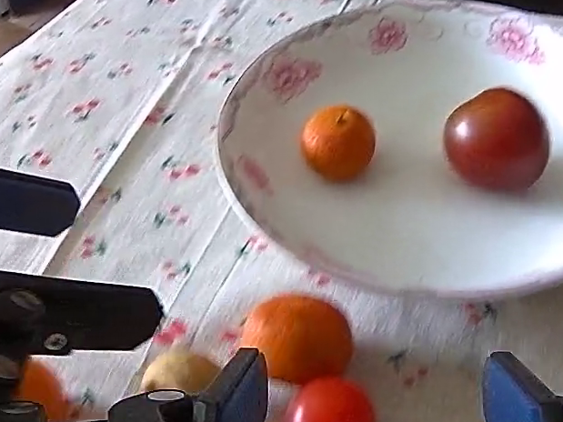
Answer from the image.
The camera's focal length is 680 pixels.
- If the hand sits mid-frame, which side of it, right or left, has more room to spare because of the white floral plate seen at 407,227?
- Left.
- Photographed from the same distance, which would take up more pixels in the image, the white floral plate seen at 407,227 or the dark red apple seen at 497,141?
- The white floral plate.
